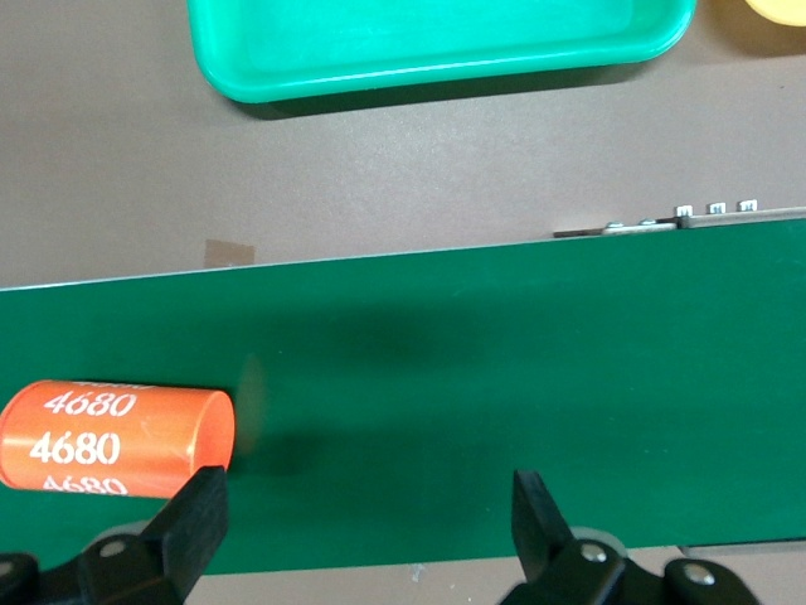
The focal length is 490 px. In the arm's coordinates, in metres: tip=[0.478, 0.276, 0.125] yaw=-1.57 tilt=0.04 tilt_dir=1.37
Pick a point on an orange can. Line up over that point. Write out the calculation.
Orange can: at (88, 437)
Going straight down, the gripper lands at: (386, 421)
Error right in the image ~ -0.115 m
Error up in the image ~ 0.005 m, ignoring height (the point only appears below the landing spot because of the viewpoint)
Image right, in the arm's axes = (cos(yaw), sin(yaw)) = (cos(-1.57), sin(-1.57)) = (0.001, -1.000)
Image up, in the arm's axes = (-sin(yaw), cos(yaw)) = (1.000, 0.001)
Move = error right * image right + error up * image up = -0.115 * (0.001, -1.000) + 0.005 * (1.000, 0.001) = (0.005, 0.115) m
New position = tip + move = (0.478, 0.276) + (0.005, 0.115) = (0.483, 0.391) m
Length of the move = sqrt(0.005**2 + 0.115**2) = 0.115 m
Lined up before the move (within 0.02 m)? 0.115 >= 0.02, so no
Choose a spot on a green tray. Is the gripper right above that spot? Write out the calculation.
Green tray: at (265, 51)
Going straight down, the gripper lands at: (386, 421)
Error right in the image ~ -0.069 m
Error up in the image ~ 0.189 m
Image right, in the arm's axes = (cos(yaw), sin(yaw)) = (cos(-1.57), sin(-1.57)) = (0.001, -1.000)
Image up, in the arm's axes = (-sin(yaw), cos(yaw)) = (1.000, 0.001)
Move = error right * image right + error up * image up = -0.069 * (0.001, -1.000) + 0.189 * (1.000, 0.001) = (0.189, 0.069) m
New position = tip + move = (0.478, 0.276) + (0.189, 0.069) = (0.667, 0.345) m
Length of the move = sqrt(0.189**2 + 0.069**2) = 0.201 m
Lined up (within 0.02 m)? 0.201 >= 0.02, so no
